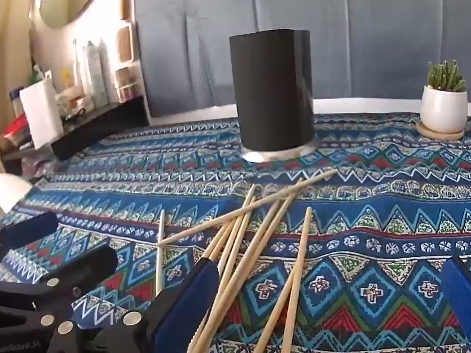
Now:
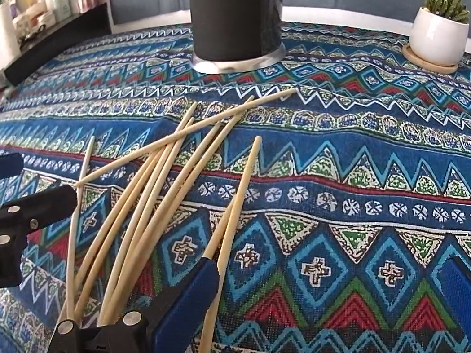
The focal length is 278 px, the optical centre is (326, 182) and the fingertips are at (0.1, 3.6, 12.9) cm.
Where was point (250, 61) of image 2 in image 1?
[291, 150]
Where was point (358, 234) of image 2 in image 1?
[399, 266]
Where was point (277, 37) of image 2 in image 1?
[311, 129]
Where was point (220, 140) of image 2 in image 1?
[283, 212]
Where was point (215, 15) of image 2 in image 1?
[258, 111]
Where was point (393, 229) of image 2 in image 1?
[425, 260]
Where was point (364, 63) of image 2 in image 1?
[386, 143]
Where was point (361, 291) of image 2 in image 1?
[408, 303]
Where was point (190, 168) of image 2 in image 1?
[262, 233]
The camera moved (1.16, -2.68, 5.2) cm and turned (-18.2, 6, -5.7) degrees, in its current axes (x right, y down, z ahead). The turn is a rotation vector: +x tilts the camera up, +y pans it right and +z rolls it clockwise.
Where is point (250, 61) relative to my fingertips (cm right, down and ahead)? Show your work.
Match in image 1: (291, 150)
Lens distortion: too large to triangulate
Depth ≈ 26.8 cm
Right of the camera ≈ -8.1 cm
Down from the camera ≈ -12.9 cm
Offset = (right, down, depth) − fingertips = (-8.1, -12.9, 26.8) − (0.1, 3.6, 12.9) = (-8.2, -16.5, 13.9) cm
Would closing now pinch that exact spot? no
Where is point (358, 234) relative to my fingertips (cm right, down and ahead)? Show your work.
Match in image 1: (399, 266)
Lens distortion: too large to triangulate
Depth ≈ 14.9 cm
Right of the camera = (x − centre x) × depth / focal length = (358 − 326) × 14.9 / 278 = 1.7 cm
Down from the camera = (y − centre y) × depth / focal length = (234 − 182) × 14.9 / 278 = 2.8 cm
Offset = (right, down, depth) − fingertips = (1.7, 2.8, 14.9) − (0.1, 3.6, 12.9) = (1.6, -0.8, 2.0) cm
Would closing now pinch that exact spot? no
